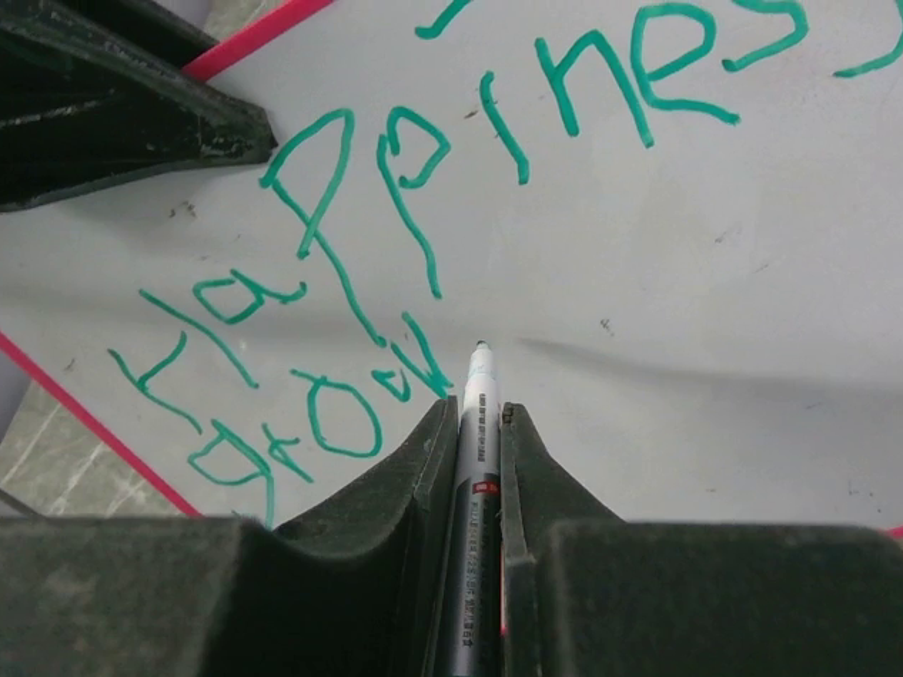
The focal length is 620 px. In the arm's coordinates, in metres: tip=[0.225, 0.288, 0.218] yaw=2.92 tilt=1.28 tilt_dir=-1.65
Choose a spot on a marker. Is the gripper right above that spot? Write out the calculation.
Marker: at (465, 640)
Where the gripper would land: (481, 417)
Error right in the picture: about 0.022 m, ignoring height (the point only appears left of the landing spot because of the viewpoint)
Error up in the picture: about -0.045 m
Picture right, in the arm's axes = (cos(yaw), sin(yaw)) = (cos(2.92), sin(2.92)) = (-0.976, 0.220)
Picture up, in the arm's axes = (-sin(yaw), cos(yaw)) = (-0.220, -0.976)
Move = error right * picture right + error up * picture up = 0.022 * (-0.976, 0.220) + (-0.045) * (-0.220, -0.976) = (-0.012, 0.049) m
Goal = tip + move = (0.225, 0.288) + (-0.012, 0.049) = (0.213, 0.337) m
Length of the move = sqrt((-0.012)^2 + 0.049^2) = 0.050 m
Lined up (within 0.02 m)? 0.050 >= 0.02, so no
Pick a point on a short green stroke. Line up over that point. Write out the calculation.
Short green stroke: at (890, 57)
Where the gripper would land: (481, 417)
Error right in the picture: about 0.106 m
Error up in the picture: about 0.088 m
Picture right, in the arm's axes = (cos(yaw), sin(yaw)) = (cos(2.92), sin(2.92)) = (-0.976, 0.220)
Picture up, in the arm's axes = (-sin(yaw), cos(yaw)) = (-0.220, -0.976)
Move = error right * picture right + error up * picture up = 0.106 * (-0.976, 0.220) + 0.088 * (-0.220, -0.976) = (-0.123, -0.063) m
Goal = tip + move = (0.225, 0.288) + (-0.123, -0.063) = (0.102, 0.225) m
Length of the move = sqrt((-0.123)^2 + (-0.063)^2) = 0.138 m
Lined up before the move (within 0.02 m)? 0.138 >= 0.02, so no
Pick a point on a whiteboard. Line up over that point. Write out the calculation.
Whiteboard: at (735, 214)
Where the gripper would land: (481, 417)
Error right in the picture: about 0.063 m
Error up in the picture: about 0.063 m
Picture right, in the arm's axes = (cos(yaw), sin(yaw)) = (cos(2.92), sin(2.92)) = (-0.976, 0.220)
Picture up, in the arm's axes = (-sin(yaw), cos(yaw)) = (-0.220, -0.976)
Move = error right * picture right + error up * picture up = 0.063 * (-0.976, 0.220) + 0.063 * (-0.220, -0.976) = (-0.075, -0.048) m
Goal = tip + move = (0.225, 0.288) + (-0.075, -0.048) = (0.150, 0.240) m
Length of the move = sqrt((-0.075)^2 + (-0.048)^2) = 0.089 m
Lined up before the move (within 0.02 m)? 0.089 >= 0.02, so no
